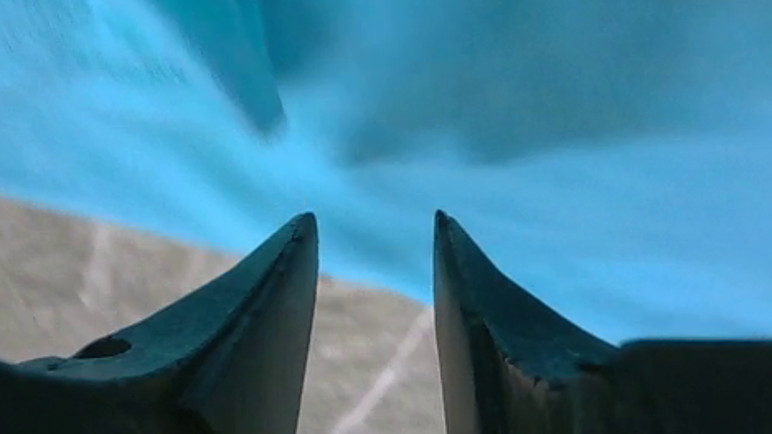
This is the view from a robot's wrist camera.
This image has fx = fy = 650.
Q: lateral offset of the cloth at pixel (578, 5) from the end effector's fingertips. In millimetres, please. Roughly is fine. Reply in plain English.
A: Taken left-right from the claw, the cloth is located 43 mm to the right.
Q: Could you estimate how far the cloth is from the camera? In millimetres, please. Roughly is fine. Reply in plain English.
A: The scene depth at the cloth is 135 mm.
